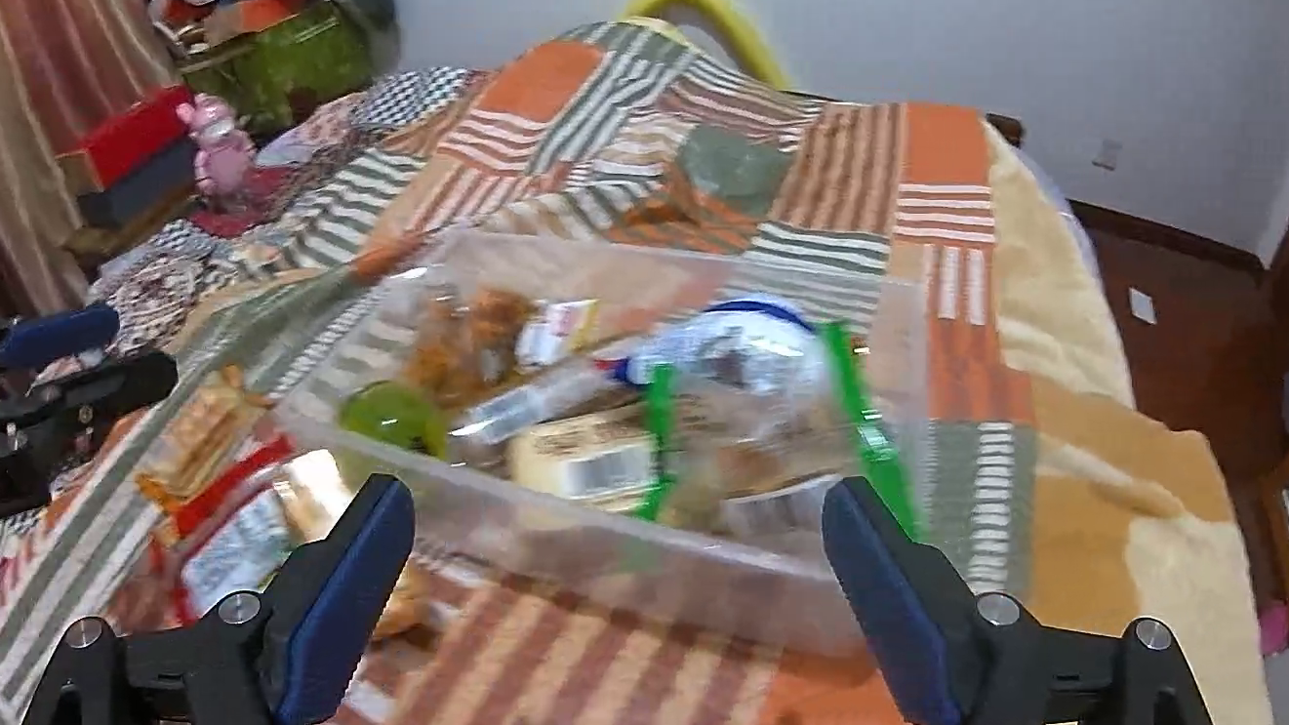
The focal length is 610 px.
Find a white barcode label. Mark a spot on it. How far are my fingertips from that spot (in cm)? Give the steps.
Where the fingertips would meet: at (620, 500), depth ≈ 12.9 cm
White barcode label: at (629, 466), depth ≈ 23.7 cm
Ahead = object depth − fingertip depth = 23.7 − 12.9 = 10.8 cm
Right of the fingertips ≈ 0.5 cm
Down from the fingertips ≈ 1.6 cm
Straight-line distance = √(ahead² + right² + down²) = √(10.8² + 0.5² + 1.6²) = 10.9 cm
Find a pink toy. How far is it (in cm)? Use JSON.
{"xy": [222, 162], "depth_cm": 92.2}
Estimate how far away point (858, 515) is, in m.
0.095
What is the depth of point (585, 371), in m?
0.287
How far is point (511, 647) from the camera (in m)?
0.210
